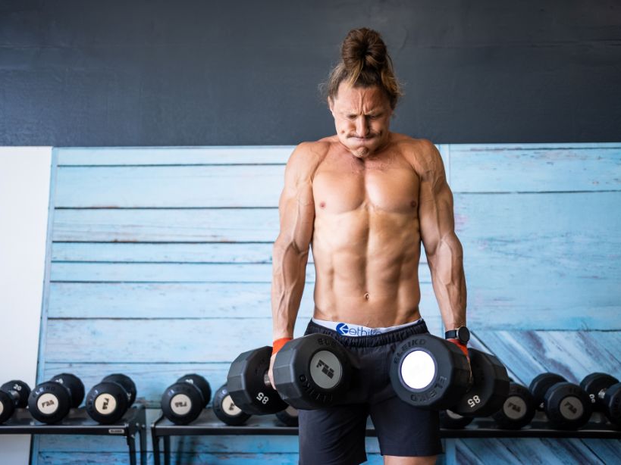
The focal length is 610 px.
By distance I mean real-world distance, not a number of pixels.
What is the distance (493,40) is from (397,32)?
0.50 m

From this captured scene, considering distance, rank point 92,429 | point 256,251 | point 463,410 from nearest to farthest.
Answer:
point 463,410 < point 92,429 < point 256,251

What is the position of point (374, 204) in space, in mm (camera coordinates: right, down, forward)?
(198, -85, 1877)

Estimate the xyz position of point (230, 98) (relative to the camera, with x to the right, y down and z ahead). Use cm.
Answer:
(-42, -70, 319)

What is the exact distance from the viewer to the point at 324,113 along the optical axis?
3185 millimetres

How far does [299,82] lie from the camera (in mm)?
3197

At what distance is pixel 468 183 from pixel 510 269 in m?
0.47

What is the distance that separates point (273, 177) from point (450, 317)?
4.77 feet

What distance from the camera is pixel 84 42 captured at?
3274 mm

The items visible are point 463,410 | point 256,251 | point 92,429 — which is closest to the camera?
point 463,410

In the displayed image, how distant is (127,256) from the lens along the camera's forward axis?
10.1 feet

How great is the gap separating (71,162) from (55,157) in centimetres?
9

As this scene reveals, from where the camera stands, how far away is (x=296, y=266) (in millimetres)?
1918

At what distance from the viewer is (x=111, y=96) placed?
3.23 metres

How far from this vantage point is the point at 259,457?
9.70 feet

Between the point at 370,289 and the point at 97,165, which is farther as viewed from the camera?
the point at 97,165

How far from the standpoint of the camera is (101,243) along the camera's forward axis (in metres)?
3.09

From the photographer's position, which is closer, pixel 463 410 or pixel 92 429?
pixel 463 410

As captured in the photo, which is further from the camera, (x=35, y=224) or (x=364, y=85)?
(x=35, y=224)

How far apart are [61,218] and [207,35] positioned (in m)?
1.22

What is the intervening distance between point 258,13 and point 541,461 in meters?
2.65

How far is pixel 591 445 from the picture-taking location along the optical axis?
287 centimetres

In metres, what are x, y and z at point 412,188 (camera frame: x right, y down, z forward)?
(0.32, -0.14, 1.91)
